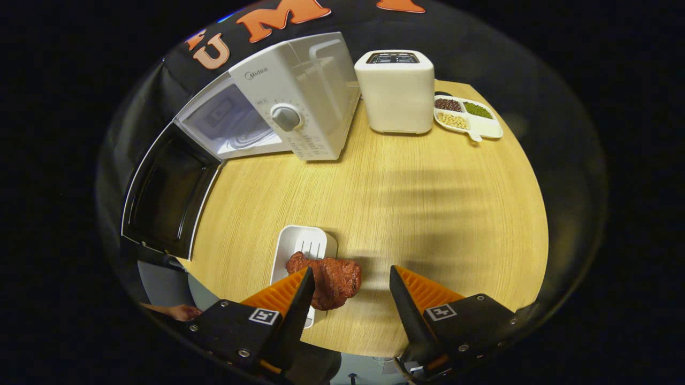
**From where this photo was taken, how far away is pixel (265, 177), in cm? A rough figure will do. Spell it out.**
Thirty-four centimetres.

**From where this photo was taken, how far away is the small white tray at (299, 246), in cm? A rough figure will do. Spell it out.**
Twenty-four centimetres.

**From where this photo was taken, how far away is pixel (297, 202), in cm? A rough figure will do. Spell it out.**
Twenty-nine centimetres.

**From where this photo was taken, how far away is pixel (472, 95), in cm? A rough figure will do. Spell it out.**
Thirty-one centimetres.

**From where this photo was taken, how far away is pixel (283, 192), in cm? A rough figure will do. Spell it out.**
Thirty-one centimetres.

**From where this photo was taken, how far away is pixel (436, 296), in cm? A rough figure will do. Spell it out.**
Eight centimetres.

